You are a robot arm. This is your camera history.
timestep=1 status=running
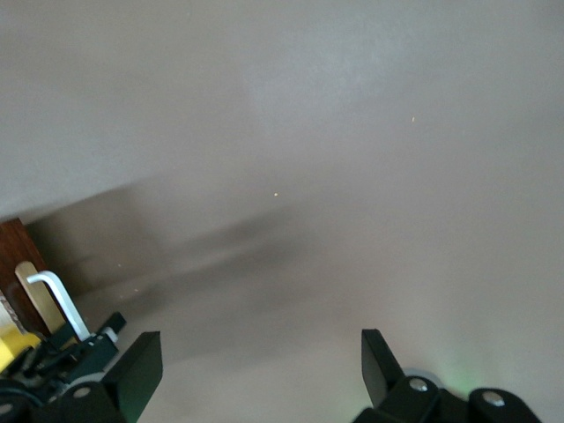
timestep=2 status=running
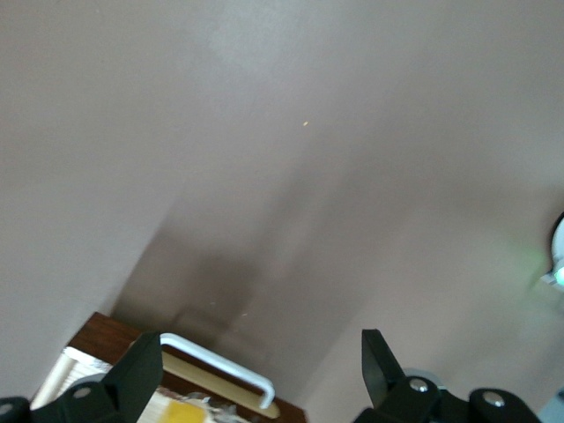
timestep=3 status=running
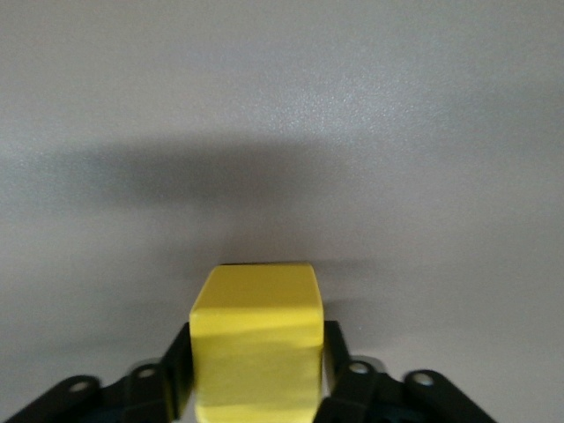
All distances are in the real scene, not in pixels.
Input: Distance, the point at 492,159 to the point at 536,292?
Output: From the point at 492,159 to the point at 536,292 it is 7.6cm.
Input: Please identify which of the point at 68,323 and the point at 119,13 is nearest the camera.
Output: Out of the point at 68,323 and the point at 119,13, closest to the camera is the point at 119,13.
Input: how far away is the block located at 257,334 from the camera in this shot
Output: From where the picture was taken, the block located at 257,334 is about 12.6cm away.
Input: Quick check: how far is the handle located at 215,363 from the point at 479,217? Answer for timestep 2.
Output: The vector from the handle located at 215,363 to the point at 479,217 has a length of 46.1cm.
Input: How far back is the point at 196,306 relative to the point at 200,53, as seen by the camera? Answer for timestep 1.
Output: The point at 196,306 is more remote from the camera than the point at 200,53 by 11.5cm.
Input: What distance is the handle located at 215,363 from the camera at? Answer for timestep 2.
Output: The handle located at 215,363 lies at roughly 41.4cm from the camera.
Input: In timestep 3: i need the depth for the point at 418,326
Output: The depth of the point at 418,326 is 17.7cm.
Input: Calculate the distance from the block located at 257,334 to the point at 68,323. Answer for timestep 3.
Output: Taking depth into account, the block located at 257,334 and the point at 68,323 are 11.1cm apart.
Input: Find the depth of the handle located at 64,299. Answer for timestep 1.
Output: The image puts the handle located at 64,299 at a depth of 45.7cm.
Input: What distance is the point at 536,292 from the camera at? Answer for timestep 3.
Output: Judging by eye, the point at 536,292 is 17.5cm from the camera.
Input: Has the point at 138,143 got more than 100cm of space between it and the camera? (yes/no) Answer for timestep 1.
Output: no
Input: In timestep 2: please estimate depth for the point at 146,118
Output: The estimated depth of the point at 146,118 from the camera is 46.3cm.
